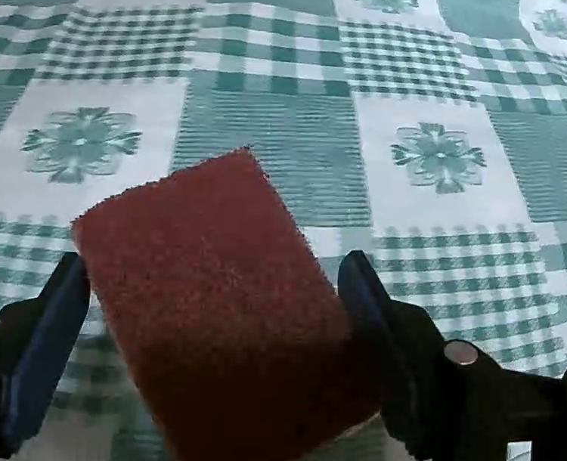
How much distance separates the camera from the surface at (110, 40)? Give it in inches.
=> 8.5 inches.
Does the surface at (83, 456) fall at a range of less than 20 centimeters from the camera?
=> Yes.
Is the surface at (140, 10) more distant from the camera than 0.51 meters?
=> No.
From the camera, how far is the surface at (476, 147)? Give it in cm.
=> 21.1 centimeters.
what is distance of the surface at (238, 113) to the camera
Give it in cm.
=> 19.8 centimeters.
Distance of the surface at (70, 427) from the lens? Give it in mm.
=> 117 millimeters.
